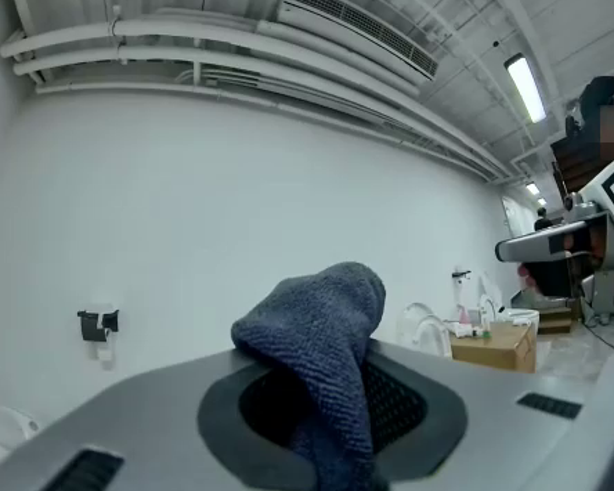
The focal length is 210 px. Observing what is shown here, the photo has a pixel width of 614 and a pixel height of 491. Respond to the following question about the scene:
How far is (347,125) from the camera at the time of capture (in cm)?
165.4

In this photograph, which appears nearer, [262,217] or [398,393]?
[398,393]

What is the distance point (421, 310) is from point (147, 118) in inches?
87.36

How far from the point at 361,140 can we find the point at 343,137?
223mm

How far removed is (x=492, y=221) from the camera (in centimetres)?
296.9

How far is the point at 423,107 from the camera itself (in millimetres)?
1505

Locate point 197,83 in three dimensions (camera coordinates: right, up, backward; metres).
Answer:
(-0.790, 1.107, -1.147)

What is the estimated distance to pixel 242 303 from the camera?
110.1 cm

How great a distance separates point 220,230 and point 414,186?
1.935 meters

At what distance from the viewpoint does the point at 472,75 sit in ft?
4.480

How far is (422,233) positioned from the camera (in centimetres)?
188.0

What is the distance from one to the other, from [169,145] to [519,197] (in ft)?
22.145

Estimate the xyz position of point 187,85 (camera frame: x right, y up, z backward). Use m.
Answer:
(-0.846, 1.082, -1.119)

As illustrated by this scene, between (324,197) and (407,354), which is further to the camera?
(324,197)

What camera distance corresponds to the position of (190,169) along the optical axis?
1.136 meters

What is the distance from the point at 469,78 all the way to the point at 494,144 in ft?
5.979

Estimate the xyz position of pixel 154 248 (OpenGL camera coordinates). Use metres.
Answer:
(-0.797, -0.021, -0.976)

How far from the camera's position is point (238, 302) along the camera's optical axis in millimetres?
1094

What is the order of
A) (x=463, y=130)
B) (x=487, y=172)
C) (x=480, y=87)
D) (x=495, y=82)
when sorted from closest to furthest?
(x=495, y=82), (x=480, y=87), (x=463, y=130), (x=487, y=172)

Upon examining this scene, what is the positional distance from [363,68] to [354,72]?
4.37 inches

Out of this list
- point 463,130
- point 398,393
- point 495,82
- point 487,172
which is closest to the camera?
point 398,393

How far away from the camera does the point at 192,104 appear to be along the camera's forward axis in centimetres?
121.4
